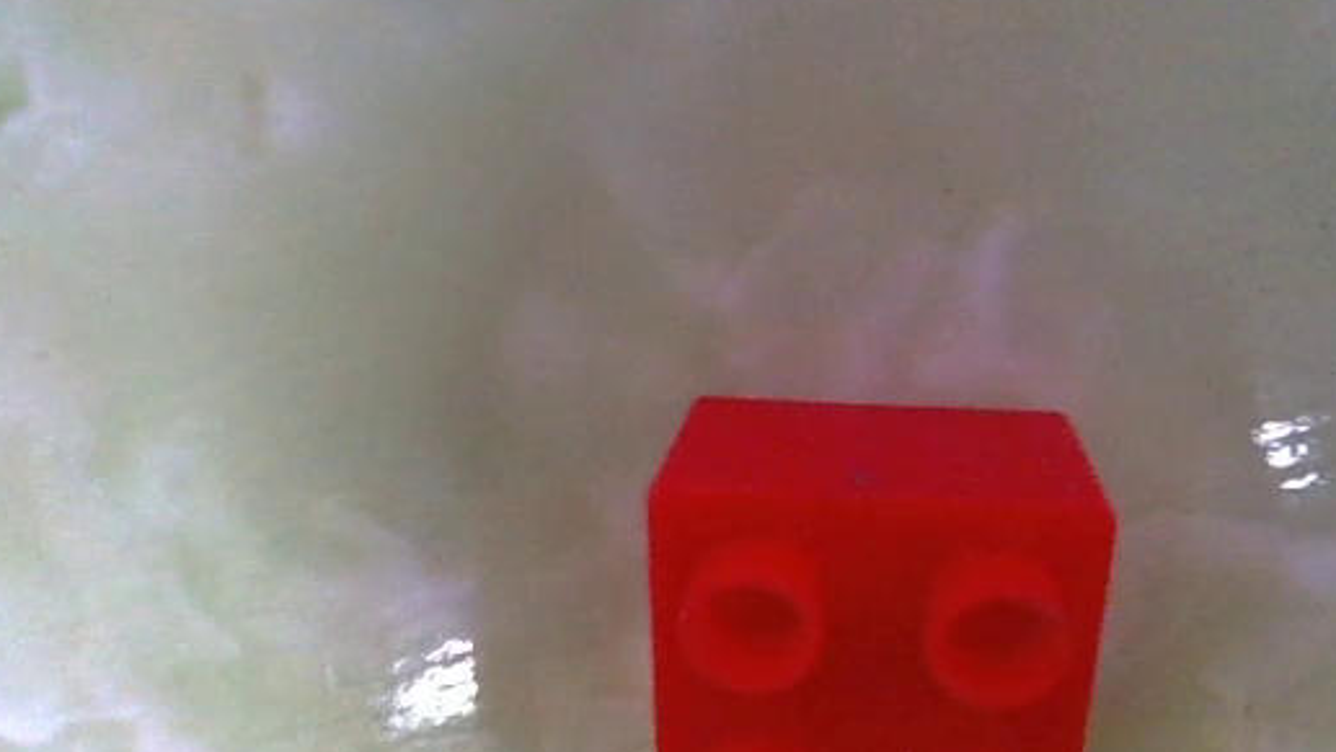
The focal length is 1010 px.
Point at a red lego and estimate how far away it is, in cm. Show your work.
Pixel: (879, 577)
Opposite edges: (657, 727), (1084, 727)
Span in the image = 1084 - 657 = 427 px
True span ≈ 3.1 cm
Depth = focal length * true span / span in the image = 1010 * 3.1 / 427 = 7.3 cm
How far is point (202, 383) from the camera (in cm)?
8.9
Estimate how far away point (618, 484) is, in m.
0.089
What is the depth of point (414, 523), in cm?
9.2
